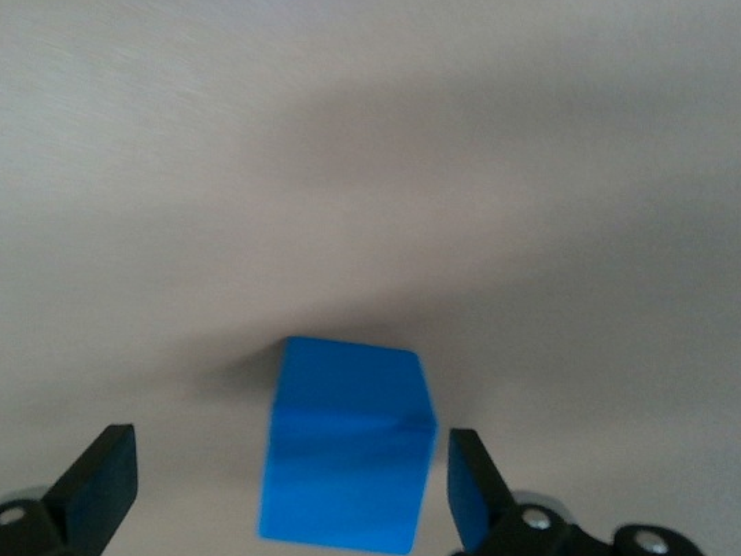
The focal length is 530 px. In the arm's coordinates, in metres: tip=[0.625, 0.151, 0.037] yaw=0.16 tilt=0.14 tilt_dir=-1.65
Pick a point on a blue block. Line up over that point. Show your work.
Blue block: pixel (347, 446)
Spot straight below the gripper: (297, 441)
Error right in the image ~ 0.016 m
Error up in the image ~ 0.003 m
Image right, in the arm's axes = (cos(yaw), sin(yaw)) = (cos(0.16), sin(0.16)) = (0.987, 0.159)
Image up, in the arm's axes = (-sin(yaw), cos(yaw)) = (-0.159, 0.987)
Move = error right * image right + error up * image up = 0.016 * (0.987, 0.159) + 0.003 * (-0.159, 0.987) = (0.015, 0.006) m
Goal = tip + move = (0.625, 0.151) + (0.015, 0.006) = (0.640, 0.157) m
Distance to move = sqrt(0.015**2 + 0.006**2) = 0.016 m
Lined up to begin with (within 0.02 m)? 0.016 < 0.02, so yes
